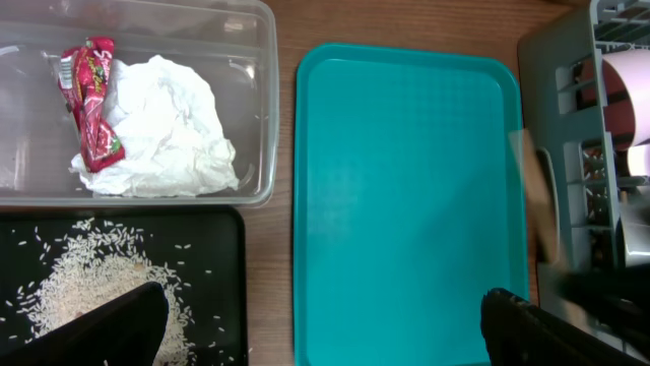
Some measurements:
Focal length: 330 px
Operator: Which has more distance from the camera: the spot at (381, 156) or the spot at (244, 22)?
Robot: spot at (381, 156)
Operator: How much distance separates the camera from the spot at (309, 331) in centimetres? Number only.
Robot: 38.2
Operator: Of the spot at (503, 315) and the spot at (565, 59), which sits deeper in the scene?
Robot: spot at (565, 59)
Operator: how far away is the spot at (554, 71) from the spot at (309, 331)
Give it in centimetres. Number only.
Robot: 44.5
Operator: distance from camera to the spot at (430, 79) in centimetres? Number only.
Robot: 43.9
Operator: Work out how far the spot at (554, 71) is from the camera's viewpoint. Give it in centimetres. Number only.
Robot: 41.9
